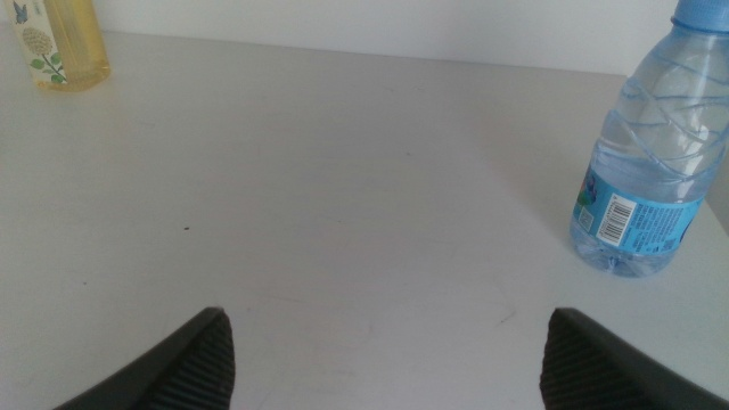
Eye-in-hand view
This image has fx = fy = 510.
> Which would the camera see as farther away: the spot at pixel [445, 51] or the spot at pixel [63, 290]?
The spot at pixel [445, 51].
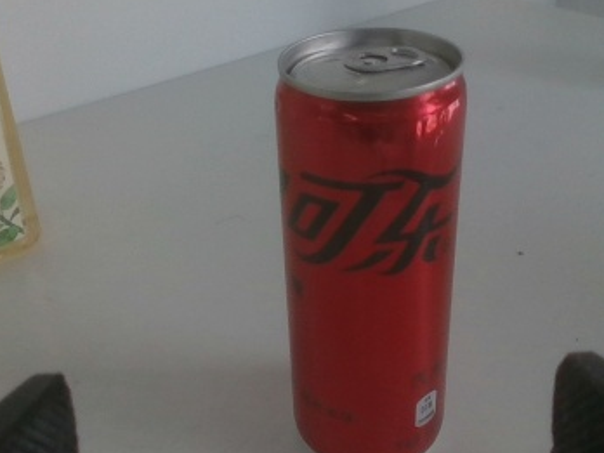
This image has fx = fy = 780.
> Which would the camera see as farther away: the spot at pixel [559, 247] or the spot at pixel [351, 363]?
The spot at pixel [559, 247].
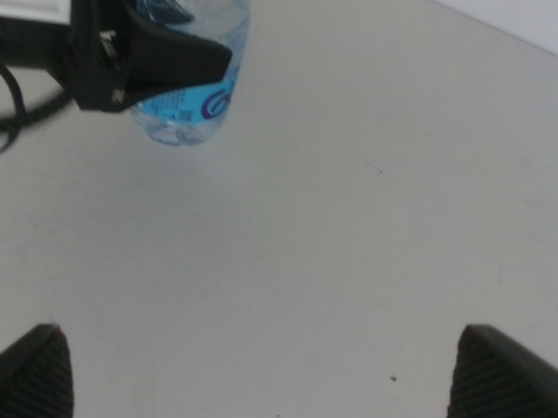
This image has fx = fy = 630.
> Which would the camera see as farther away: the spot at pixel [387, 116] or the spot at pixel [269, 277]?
The spot at pixel [387, 116].
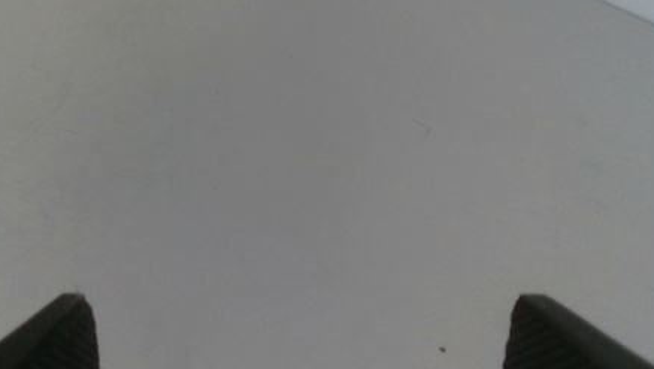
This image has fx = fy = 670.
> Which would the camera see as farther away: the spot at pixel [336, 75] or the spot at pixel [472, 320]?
The spot at pixel [336, 75].
